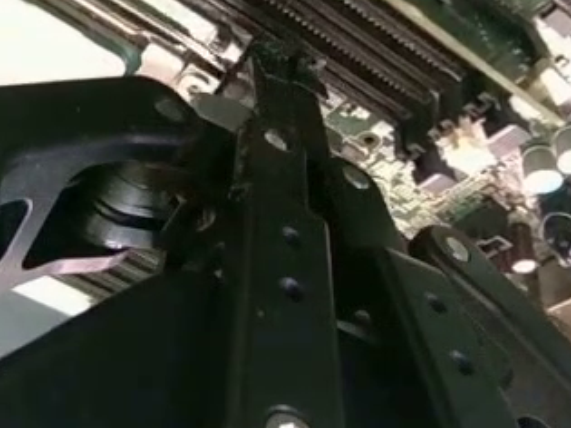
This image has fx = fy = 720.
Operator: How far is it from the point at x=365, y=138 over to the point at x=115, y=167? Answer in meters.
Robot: About 0.088 m, straight-line.
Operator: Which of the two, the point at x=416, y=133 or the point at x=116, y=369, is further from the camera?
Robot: I'd go with the point at x=416, y=133.
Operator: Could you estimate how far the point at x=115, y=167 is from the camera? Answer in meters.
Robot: Close to 0.104 m.
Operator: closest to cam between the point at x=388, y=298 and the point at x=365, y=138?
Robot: The point at x=388, y=298.
